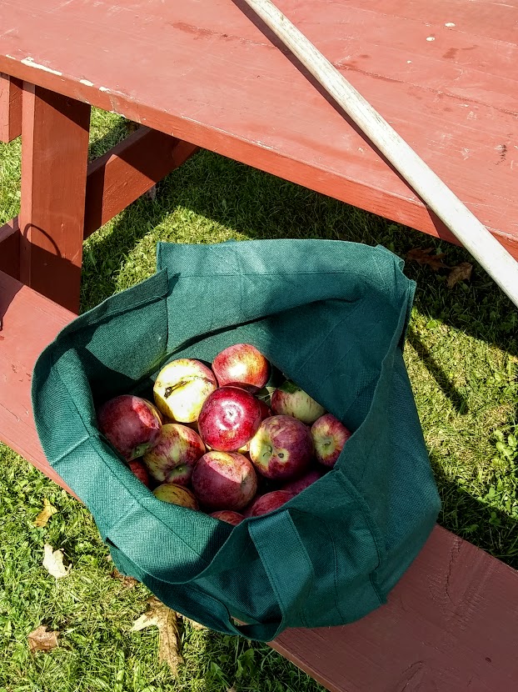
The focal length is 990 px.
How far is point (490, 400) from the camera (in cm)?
155.3
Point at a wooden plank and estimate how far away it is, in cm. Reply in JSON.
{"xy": [52, 193], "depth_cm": 140.9}
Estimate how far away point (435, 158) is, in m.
1.036
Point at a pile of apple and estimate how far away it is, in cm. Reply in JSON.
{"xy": [225, 436], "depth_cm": 109.6}
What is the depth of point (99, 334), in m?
1.049
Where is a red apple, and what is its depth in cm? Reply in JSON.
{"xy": [224, 480], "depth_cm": 106.4}
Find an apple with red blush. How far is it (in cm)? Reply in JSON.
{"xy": [281, 448], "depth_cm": 107.8}
